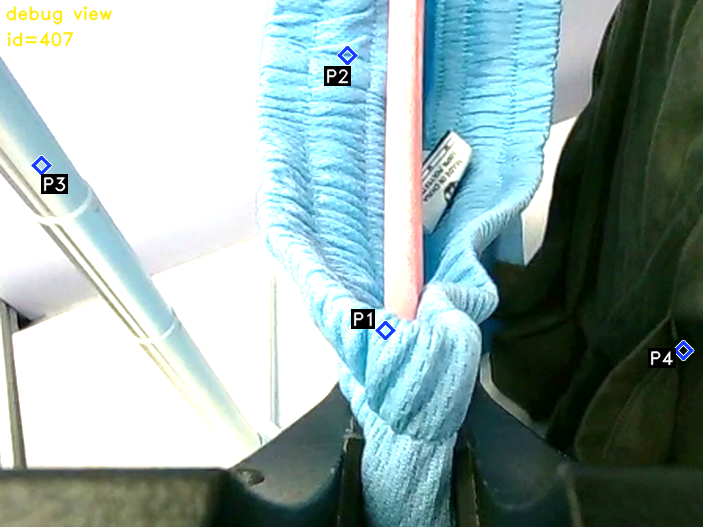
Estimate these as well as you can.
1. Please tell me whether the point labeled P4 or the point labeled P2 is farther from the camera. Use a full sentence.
Looking at the point labeled P4 and the point labeled P2, the one further back is the point labeled P4.
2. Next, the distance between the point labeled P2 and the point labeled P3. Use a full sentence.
Taking depth into account, the point labeled P2 and the point labeled P3 are 12.3 centimeters apart.
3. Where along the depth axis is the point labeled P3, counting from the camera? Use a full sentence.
Looking through the camera, the point labeled P3 is about 20.4 centimeters away.
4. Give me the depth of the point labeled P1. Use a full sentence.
The distance between the camera and the point labeled P1 comes out to 8.7 centimeters.
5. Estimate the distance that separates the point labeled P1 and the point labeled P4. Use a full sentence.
The point labeled P1 and the point labeled P4 are 16.8 centimeters apart.
